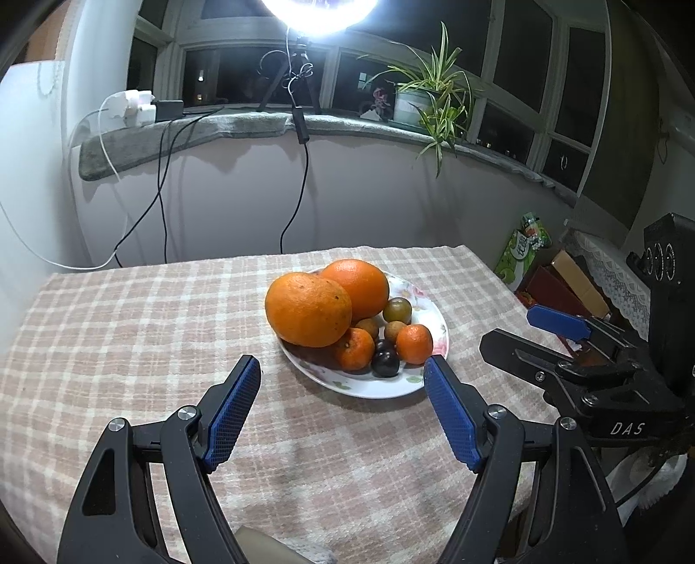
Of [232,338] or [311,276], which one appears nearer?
[311,276]

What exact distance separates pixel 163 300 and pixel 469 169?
67.6 cm

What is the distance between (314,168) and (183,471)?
1.656 ft

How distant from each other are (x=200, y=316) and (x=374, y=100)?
1.197m

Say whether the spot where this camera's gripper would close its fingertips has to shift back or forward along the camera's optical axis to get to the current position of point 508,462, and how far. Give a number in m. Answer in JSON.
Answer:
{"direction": "back", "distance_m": 0.081}

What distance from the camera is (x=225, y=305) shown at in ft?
0.958

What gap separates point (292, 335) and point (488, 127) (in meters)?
1.718

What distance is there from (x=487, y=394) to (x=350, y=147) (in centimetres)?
46.4

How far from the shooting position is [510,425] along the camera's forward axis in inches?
2.50

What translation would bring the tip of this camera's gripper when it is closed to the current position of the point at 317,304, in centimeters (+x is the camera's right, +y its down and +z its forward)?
(-1.8, -2.3, 6.6)

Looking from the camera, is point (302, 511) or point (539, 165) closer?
point (302, 511)

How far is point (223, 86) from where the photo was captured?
2.745 ft

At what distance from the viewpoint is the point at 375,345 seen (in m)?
0.250

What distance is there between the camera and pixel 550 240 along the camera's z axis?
0.657m

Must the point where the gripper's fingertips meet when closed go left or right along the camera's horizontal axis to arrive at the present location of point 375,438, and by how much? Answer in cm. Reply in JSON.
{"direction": "right", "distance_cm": 2.8}

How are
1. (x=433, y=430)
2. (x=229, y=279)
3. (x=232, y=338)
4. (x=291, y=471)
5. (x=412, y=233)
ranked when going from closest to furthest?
(x=291, y=471) → (x=433, y=430) → (x=232, y=338) → (x=229, y=279) → (x=412, y=233)

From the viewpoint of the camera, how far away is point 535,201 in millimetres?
683

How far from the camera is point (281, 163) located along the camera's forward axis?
44.4cm

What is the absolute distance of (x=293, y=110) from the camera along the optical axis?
0.381 meters

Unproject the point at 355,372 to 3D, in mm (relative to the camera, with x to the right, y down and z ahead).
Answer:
(13, 79, 242)

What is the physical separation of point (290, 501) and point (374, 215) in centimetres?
54.7

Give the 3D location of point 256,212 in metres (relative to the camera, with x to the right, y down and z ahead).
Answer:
(-0.169, -0.150, 0.491)

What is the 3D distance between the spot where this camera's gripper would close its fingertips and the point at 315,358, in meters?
0.110

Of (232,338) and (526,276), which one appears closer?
(232,338)

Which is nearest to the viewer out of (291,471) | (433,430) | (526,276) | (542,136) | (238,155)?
(291,471)

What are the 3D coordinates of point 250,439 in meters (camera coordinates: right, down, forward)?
(-0.072, 0.119, 0.178)

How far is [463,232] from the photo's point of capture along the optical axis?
68.7cm
